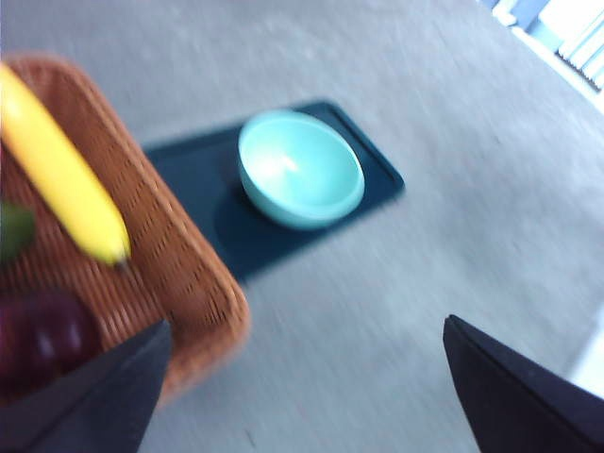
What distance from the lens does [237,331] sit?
0.926ft

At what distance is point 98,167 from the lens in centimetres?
34.9

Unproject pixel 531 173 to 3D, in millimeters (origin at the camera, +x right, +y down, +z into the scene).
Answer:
(326, -79, 631)

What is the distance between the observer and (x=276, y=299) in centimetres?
37.4

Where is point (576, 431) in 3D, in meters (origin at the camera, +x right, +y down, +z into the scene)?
(0.043, 0.033, 0.070)

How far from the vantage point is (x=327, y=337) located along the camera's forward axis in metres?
0.372

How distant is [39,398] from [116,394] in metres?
0.016

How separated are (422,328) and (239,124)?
11.35 inches

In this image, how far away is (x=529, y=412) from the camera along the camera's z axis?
0.269 feet

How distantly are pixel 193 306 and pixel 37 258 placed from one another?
0.119 metres

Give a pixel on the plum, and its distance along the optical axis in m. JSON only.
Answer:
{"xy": [42, 334], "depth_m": 0.240}

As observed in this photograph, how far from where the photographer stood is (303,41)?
1.987 ft

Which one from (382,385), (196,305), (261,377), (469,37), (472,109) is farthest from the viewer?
(469,37)

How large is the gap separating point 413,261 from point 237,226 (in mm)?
191

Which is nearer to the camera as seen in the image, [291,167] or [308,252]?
[308,252]

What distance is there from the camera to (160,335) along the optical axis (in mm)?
115

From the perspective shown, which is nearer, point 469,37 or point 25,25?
point 25,25

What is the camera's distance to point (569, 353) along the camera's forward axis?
467mm
